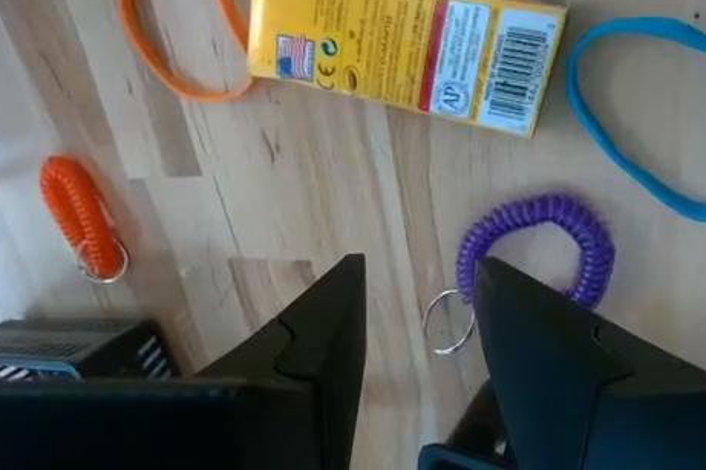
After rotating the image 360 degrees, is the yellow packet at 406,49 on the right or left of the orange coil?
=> Right
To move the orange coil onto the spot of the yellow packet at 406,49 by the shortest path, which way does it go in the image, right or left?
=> Right
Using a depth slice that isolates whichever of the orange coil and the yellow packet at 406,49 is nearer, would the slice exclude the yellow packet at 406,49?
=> No
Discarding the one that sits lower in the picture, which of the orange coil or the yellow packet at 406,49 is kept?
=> The yellow packet
